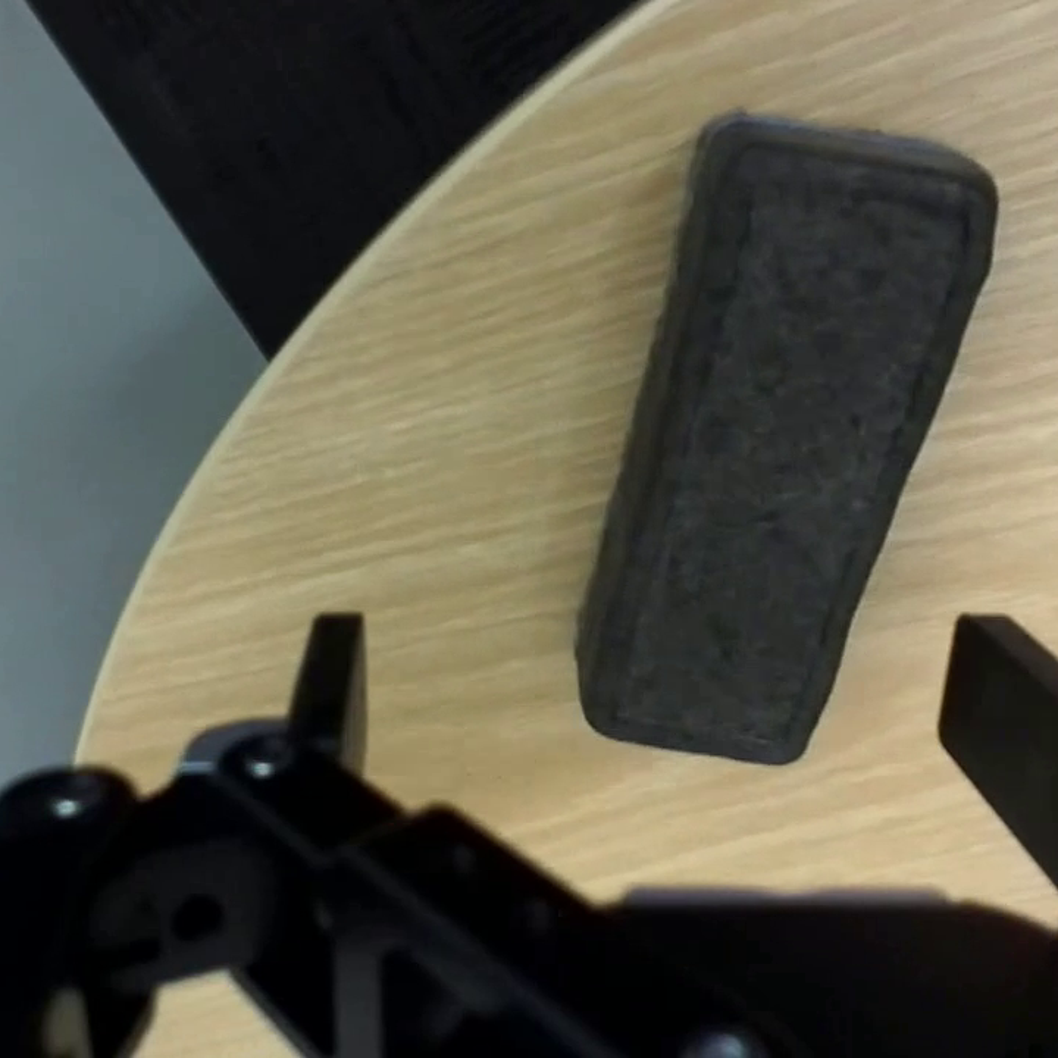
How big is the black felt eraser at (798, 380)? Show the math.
Actual span ≈ 12.4 cm
Edge pixels: (706, 752), (861, 132)
Apparent span = √((861 - 706)² + (752 - 132)²) = 639 px
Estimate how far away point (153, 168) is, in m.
0.92
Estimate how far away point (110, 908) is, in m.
0.10
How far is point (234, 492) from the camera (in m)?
0.25
